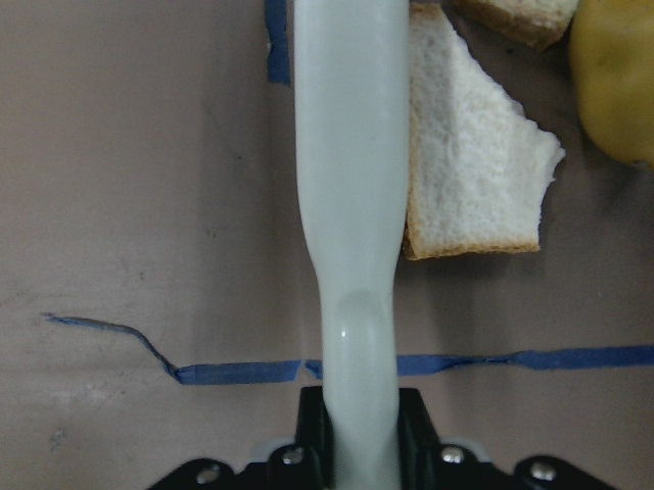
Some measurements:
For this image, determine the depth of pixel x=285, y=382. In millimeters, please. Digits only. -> 227
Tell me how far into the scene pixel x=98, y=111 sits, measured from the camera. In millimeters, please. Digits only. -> 222
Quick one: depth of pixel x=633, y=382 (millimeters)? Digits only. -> 223
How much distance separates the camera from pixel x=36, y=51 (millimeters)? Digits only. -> 221
